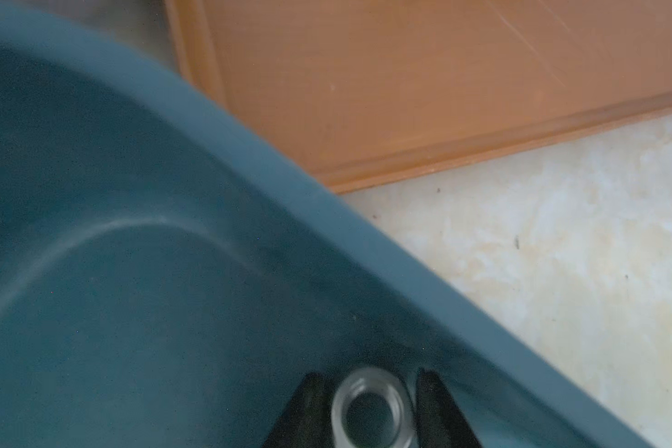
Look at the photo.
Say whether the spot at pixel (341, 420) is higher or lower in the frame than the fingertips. Lower.
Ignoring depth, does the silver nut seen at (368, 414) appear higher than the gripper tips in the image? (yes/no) No.
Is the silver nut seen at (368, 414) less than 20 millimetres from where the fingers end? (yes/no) Yes.
